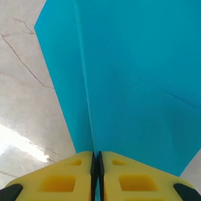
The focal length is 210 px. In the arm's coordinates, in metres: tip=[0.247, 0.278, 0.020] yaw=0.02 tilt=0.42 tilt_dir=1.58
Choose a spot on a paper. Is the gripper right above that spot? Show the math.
Paper: at (150, 50)
Going straight down, the gripper lands at: (97, 154)
Gap right in the image ≈ 0.025 m
Gap up in the image ≈ 0.050 m
Image right, in the arm's axes = (cos(yaw), sin(yaw)) = (cos(0.02), sin(0.02)) = (1.000, 0.020)
Image up, in the arm's axes = (-sin(yaw), cos(yaw)) = (-0.020, 1.000)
Move = gap right * image right + gap up * image up = 0.025 * (1.000, 0.020) + 0.050 * (-0.020, 1.000) = (0.024, 0.051) m
Target = tip + move = (0.247, 0.278) + (0.024, 0.051) = (0.271, 0.329) m
Length of the move = sqrt(0.024^2 + 0.051^2) = 0.056 m
Lined up (within 0.02 m)? 0.056 >= 0.02, so no
